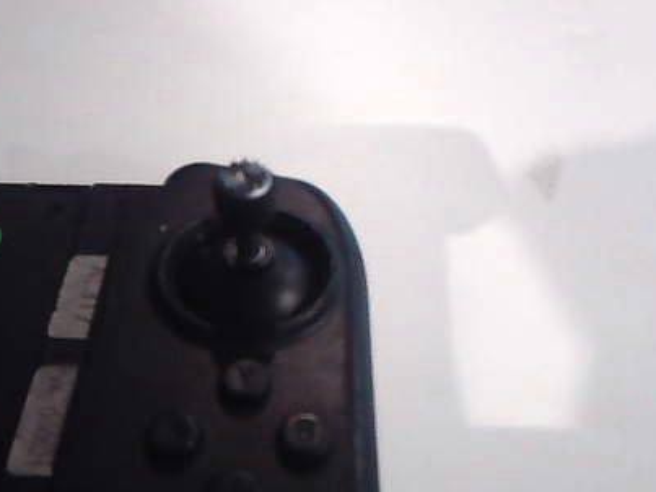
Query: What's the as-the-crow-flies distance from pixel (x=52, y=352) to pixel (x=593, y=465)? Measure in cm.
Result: Approximately 10.3 cm.
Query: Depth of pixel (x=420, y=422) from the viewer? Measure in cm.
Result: Approximately 14.8 cm.
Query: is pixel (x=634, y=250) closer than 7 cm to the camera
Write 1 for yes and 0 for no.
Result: 0
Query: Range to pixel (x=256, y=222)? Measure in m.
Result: Approximately 0.112 m.
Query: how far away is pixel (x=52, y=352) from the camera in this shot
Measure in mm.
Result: Approximately 121 mm.
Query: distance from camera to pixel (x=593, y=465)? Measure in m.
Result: Approximately 0.144 m.
